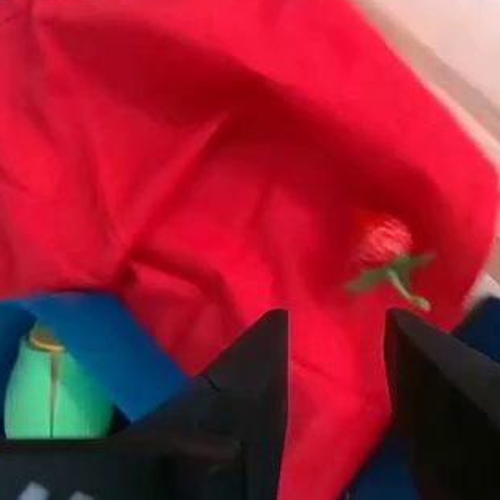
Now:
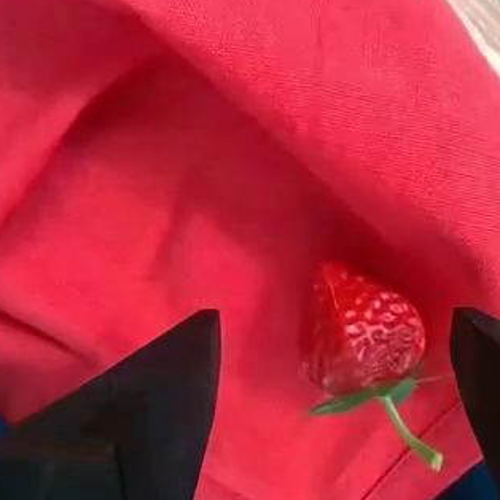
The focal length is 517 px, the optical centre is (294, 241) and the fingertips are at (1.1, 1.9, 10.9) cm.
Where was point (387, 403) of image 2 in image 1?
[393, 277]
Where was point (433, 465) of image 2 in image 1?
[425, 307]
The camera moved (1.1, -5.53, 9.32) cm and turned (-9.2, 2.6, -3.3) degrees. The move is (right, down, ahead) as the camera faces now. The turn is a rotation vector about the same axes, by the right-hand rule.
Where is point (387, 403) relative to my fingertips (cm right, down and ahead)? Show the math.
Same point in image 1: (393, 277)
Lens distortion: small
Corrected for the turn = (393, 277) rotated by (9.2, -2.6, 3.3) degrees = (369, 199)
Shift in y = 199 - 403 = -204 px
Pixels from centre = 199 - 241 = -42 px
Depth = (focal length · move down - pixels from centre · move ahead) / shift = (517 · (-5.53) - (-42) · 9.32) / (-204) = (-2859.01 - (-391.44)) / (-204) = -2467.57 / (-204) = 12.1 cm
Right of the camera = (x - centre x) · depth / focal length = (387 - 294) · 12.1 / 517 = 2.2 cm
Down from the camera = (y - centre y) · depth / focal length = (403 - 241) · 12.1 / 517 = 3.8 cm
From the fingertips = (right, down, depth) - fingertips = (2.2, 3.8, 12.1) - (1.1, 1.9, 10.9) = (1.1, 1.9, 1.2) cm
Between the fingers? no
